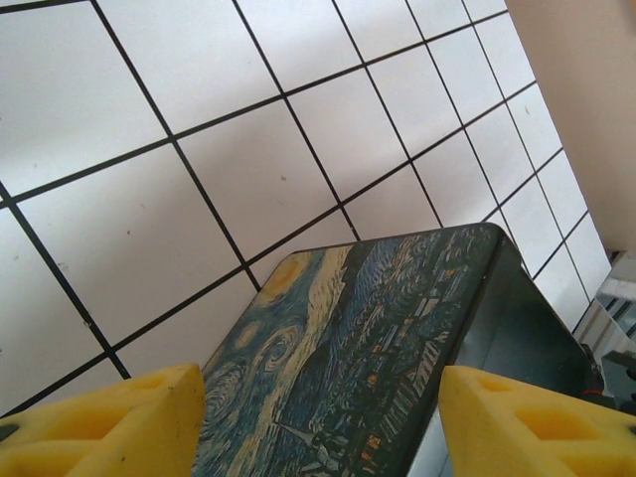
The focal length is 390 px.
**The spot at pixel (133, 156) vs the spot at pixel (305, 213), which is nearer the lens?**
The spot at pixel (133, 156).

**Quick one: depth of the spot at pixel (322, 147)? Round it.**
13 in.

**How far away from the viewer does the spot at pixel (496, 183) sit? Round it.**
18 in.

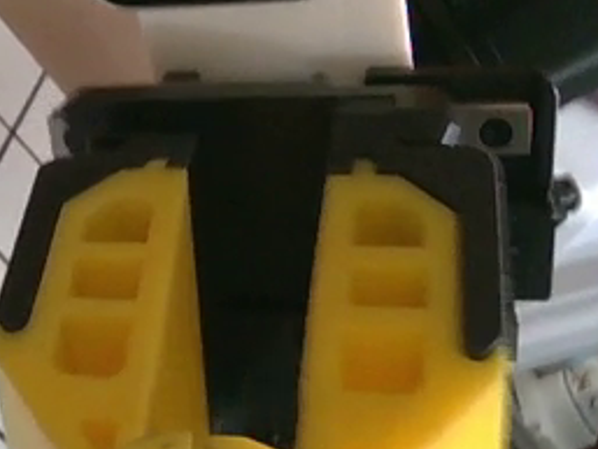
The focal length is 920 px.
**The spot at pixel (40, 24) vs the spot at pixel (89, 231), which is nearer the lens?**
The spot at pixel (89, 231).

**Quick one: depth of the spot at pixel (440, 182)? Round it.**
6 in.

**How far away from the viewer does the spot at pixel (375, 268) sit? Round it.**
5 in.

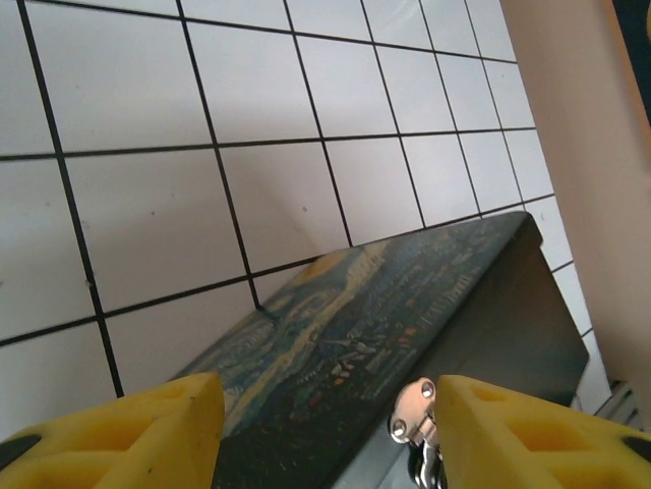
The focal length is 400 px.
**The spot at pixel (404, 295) vs the spot at pixel (21, 133), which is nearer the lens?**
The spot at pixel (404, 295).

**Quick one: depth of the spot at pixel (595, 221)? Round it.**
24 in.

**How far away from the viewer does the spot at pixel (121, 180) sit? Round it.**
10 in.

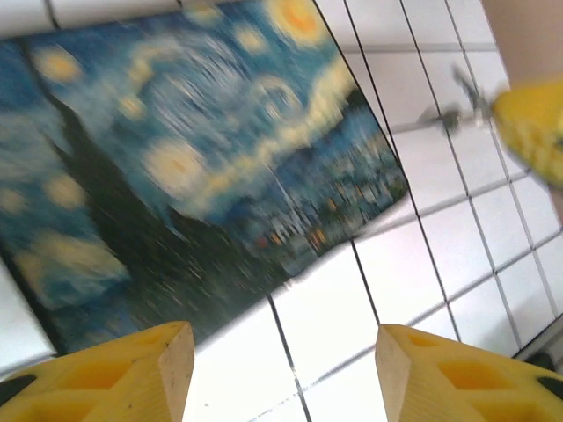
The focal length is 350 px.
**The spot at pixel (244, 247) vs the spot at pixel (369, 285), which is nearer the lens?**
The spot at pixel (244, 247).

**Quick one: depth of the spot at pixel (159, 182)? Round it.**
7 in.

**How far away from the viewer does the spot at pixel (233, 26) sit? Round it.**
9 in.

